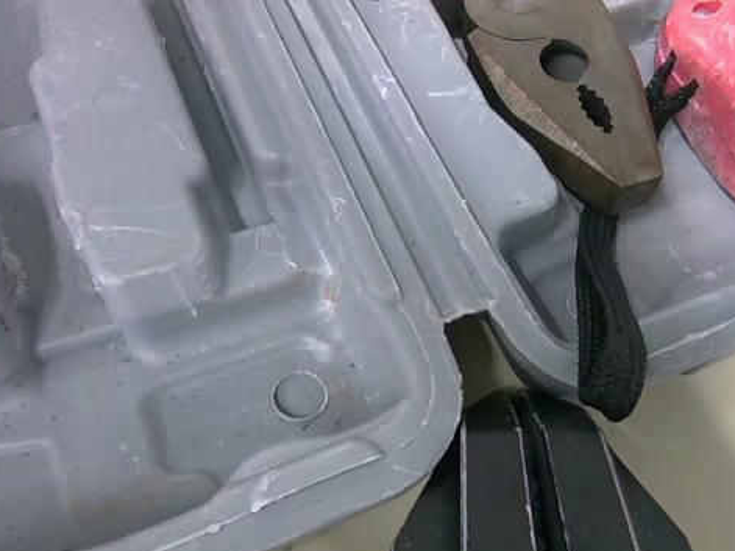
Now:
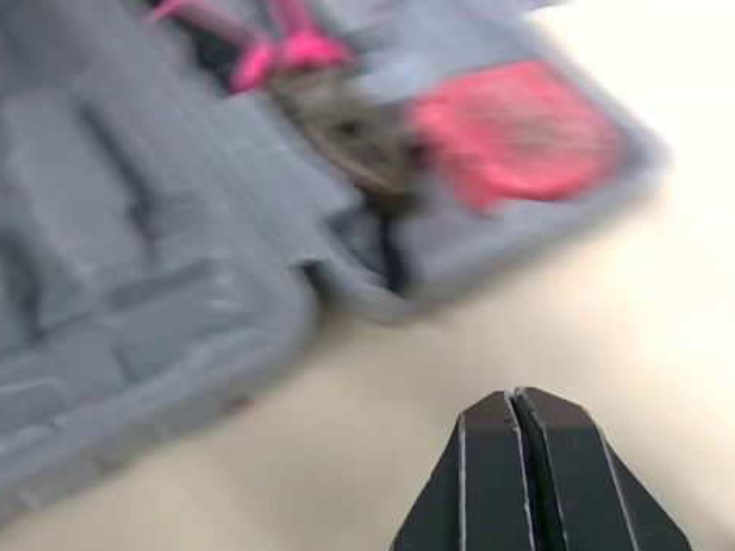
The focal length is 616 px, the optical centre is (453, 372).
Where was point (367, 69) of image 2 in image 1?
out of view
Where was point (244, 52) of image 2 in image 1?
out of view
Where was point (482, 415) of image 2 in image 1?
on the gripper
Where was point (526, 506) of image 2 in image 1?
on the gripper
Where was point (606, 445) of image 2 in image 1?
on the gripper
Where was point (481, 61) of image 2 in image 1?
out of view
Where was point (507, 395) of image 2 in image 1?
on the gripper
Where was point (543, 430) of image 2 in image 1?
on the gripper
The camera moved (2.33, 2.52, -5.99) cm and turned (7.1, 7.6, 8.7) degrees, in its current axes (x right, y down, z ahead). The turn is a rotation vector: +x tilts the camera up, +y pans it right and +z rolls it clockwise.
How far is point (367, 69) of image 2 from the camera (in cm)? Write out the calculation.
Same point in image 1: out of view, so can't triangulate
Depth by eye ≈ 19.5 cm
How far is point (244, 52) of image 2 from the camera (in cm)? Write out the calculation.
Same point in image 1: out of view, so can't triangulate
Depth by eye ≈ 18.0 cm
